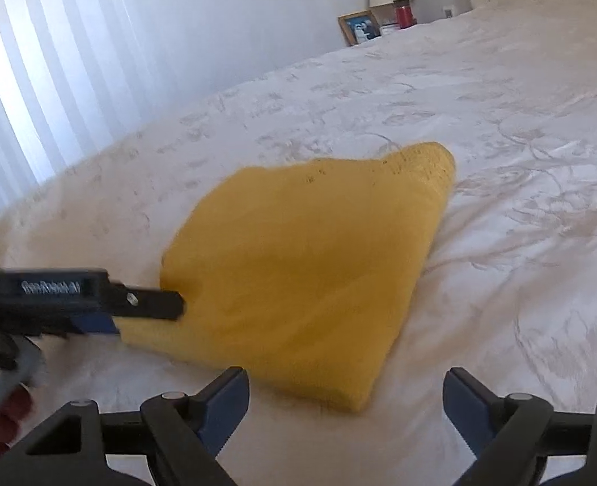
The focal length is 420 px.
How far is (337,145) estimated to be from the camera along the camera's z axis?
0.51 metres

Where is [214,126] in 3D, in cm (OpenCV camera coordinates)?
(-15.7, -21.5, 75.2)

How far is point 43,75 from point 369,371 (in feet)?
4.97

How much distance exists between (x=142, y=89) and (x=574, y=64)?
135.7cm

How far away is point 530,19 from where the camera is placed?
0.87 metres

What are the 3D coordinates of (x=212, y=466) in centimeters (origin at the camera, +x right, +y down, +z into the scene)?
(-1.6, 3.8, 6.5)

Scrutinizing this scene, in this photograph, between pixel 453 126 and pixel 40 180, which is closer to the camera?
pixel 453 126

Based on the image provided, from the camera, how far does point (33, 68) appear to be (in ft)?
3.82

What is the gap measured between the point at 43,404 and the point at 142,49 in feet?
4.63

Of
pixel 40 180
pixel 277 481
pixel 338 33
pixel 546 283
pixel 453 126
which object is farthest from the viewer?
pixel 338 33

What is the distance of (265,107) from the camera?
760mm

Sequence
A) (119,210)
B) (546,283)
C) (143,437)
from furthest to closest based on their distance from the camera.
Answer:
(119,210) > (546,283) > (143,437)

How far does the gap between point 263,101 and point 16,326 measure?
0.67m

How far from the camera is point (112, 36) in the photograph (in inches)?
50.14

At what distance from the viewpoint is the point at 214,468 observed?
6.4 cm

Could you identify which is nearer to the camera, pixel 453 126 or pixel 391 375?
pixel 391 375

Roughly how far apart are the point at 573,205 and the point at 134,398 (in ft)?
1.05

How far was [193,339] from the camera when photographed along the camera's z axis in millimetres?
237

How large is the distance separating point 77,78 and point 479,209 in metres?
1.46

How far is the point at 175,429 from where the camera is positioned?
79 mm

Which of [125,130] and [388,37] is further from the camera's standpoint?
[125,130]

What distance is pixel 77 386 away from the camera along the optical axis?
26.7 cm

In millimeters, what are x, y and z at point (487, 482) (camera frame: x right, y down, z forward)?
(30, 38, 55)
